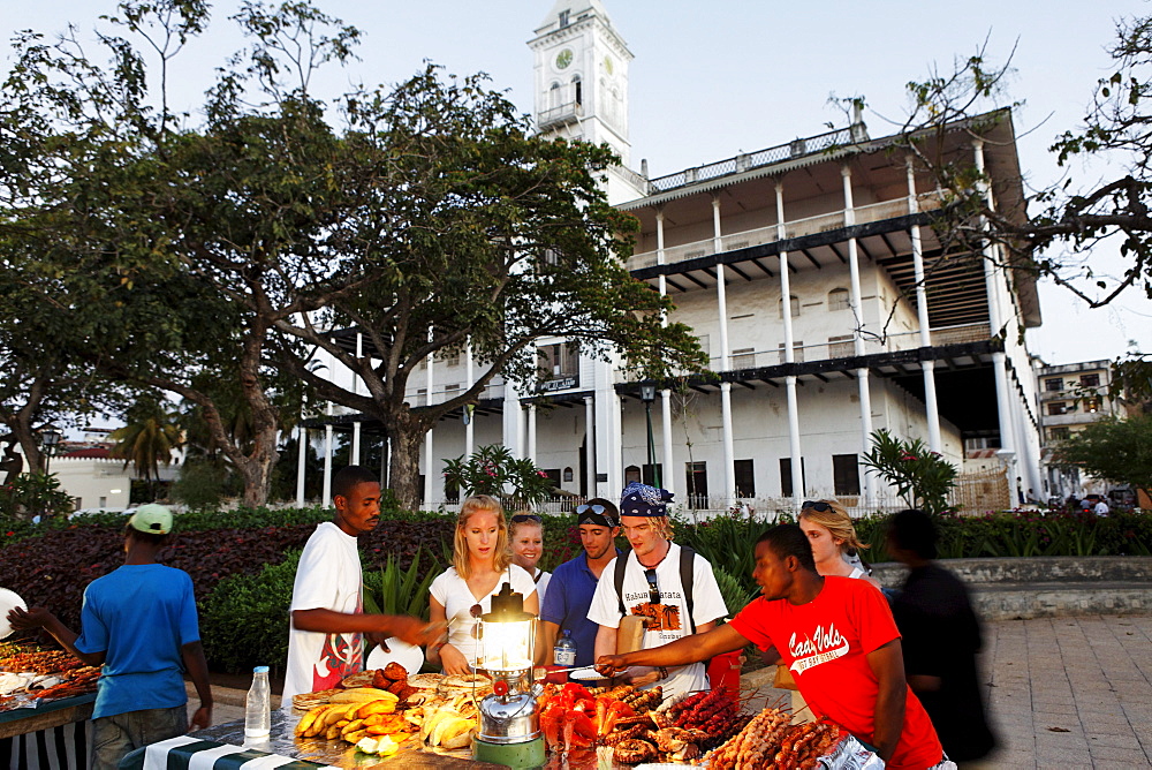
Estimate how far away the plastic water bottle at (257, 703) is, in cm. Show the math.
Opposite edges: (260, 666), (257, 738)
Physical size ≈ 26.0 cm
Size in the image = √((260 − 257)² + (738 − 666)²) = 72 px
Focal length ≈ 730 px
Depth = focal length × physical size ÷ size in the image = 730 × 26.0 ÷ 72 = 263.6 cm
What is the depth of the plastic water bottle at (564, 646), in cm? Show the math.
Opposite edges: (566, 629), (564, 666)
Physical size ≈ 17.4 cm
Size in the image = √((566 − 564)² + (666 − 629)²) = 37 px
Depth = focal length × physical size ÷ size in the image = 730 × 17.4 ÷ 37 = 343.3 cm
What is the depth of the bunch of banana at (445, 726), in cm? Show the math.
Opposite edges: (421, 728), (475, 728)
Physical size ≈ 19.5 cm
Size in the image = 475 − 421 = 54 px
Depth = focal length × physical size ÷ size in the image = 730 × 19.5 ÷ 54 = 263.6 cm
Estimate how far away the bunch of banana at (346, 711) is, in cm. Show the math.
Opposite edges: (298, 738), (376, 688)
Physical size ≈ 34.0 cm
Size in the image = √((376 − 298)² + (738 − 688)²) = 93 px
Depth = focal length × physical size ÷ size in the image = 730 × 34.0 ÷ 93 = 266.9 cm
